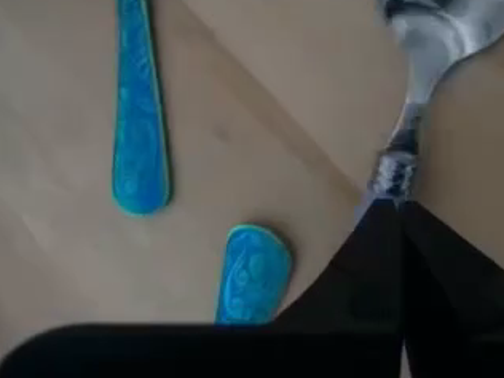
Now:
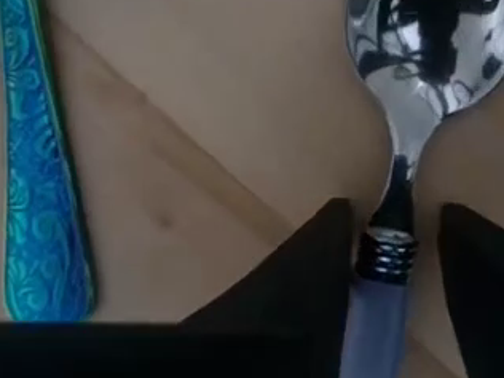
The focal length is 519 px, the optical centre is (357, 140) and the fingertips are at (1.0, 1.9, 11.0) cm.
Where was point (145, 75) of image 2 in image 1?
[218, 17]
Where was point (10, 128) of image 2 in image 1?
[120, 55]
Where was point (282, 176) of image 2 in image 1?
[318, 101]
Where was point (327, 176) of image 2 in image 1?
[354, 106]
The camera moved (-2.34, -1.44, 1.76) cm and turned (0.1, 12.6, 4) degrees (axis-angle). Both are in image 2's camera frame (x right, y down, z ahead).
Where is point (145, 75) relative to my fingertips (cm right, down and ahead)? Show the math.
Match in image 1: (218, 17)
Lens distortion: small
Without the rotation = (218, 17) rotated by (-0.1, -12.6, -4) degrees = (77, 22)
Parallax in x = 77 − 145 = -68 px
Pixels from centre = 77 − 357 = -280 px
Depth = (focal length × move right − pixels from centre × move ahead) ÷ parallax = (519 × (-2.34) − (-280) × 1.76) ÷ (-68) = (-1214.46 − (-492.8)) ÷ (-68) = -721.66 ÷ (-68) = 10.6 cm
Right of the camera = (x − centre x) × depth ÷ focal length = (145 − 357) × 10.6 ÷ 519 = -4.3 cm
Down from the camera = (y − centre y) × depth ÷ focal length = (75 − 140) × 10.6 ÷ 519 = -1.3 cm
From the fingertips = (right, down, depth) − fingertips = (-4.3, -1.3, 10.6) − (1.0, 1.9, 11.0) = (-5.3, -3.2, -0.4) cm
Between the fingers? no
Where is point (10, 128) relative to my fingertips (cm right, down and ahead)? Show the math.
Match in image 1: (120, 55)
Lens distortion: small
Without the rotation = (120, 55) rotated by (-0.1, -12.6, -4) degrees = (-42, 67)
Parallax in y = 67 − 128 = -61 px
Pixels from centre = 67 − 140 = -73 px
Depth = (focal length × move down − pixels from centre × move ahead) ÷ parallax = (519 × (-1.44) − (-73) × 1.76) ÷ (-61) = (-747.36 − (-128.48)) ÷ (-61) = -618.88 ÷ (-61) = 10.1 cm
Right of the camera = (x − centre x) × depth ÷ focal length = (10 − 357) × 10.1 ÷ 519 = -6.8 cm
Down from the camera = (y − centre y) × depth ÷ focal length = (128 − 140) × 10.1 ÷ 519 = -0.2 cm
From the fingertips = (right, down, depth) − fingertips = (-6.8, -0.2, 10.1) − (1.0, 1.9, 11.0) = (-7.8, -2.1, -0.9) cm
Between the fingers? no
